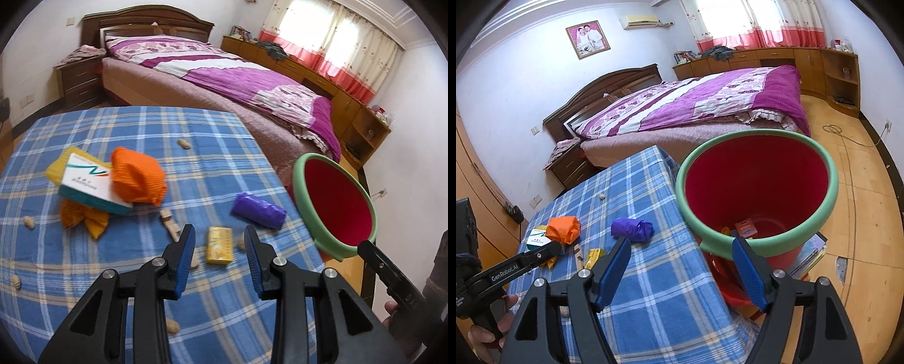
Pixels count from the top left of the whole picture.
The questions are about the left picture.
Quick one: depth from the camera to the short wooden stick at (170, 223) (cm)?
19.1
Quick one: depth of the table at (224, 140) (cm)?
34.1
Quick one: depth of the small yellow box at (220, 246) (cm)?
17.9
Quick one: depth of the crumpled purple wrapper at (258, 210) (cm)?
22.0
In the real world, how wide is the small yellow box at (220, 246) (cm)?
3.0
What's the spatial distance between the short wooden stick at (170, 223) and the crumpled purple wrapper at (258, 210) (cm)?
11.3
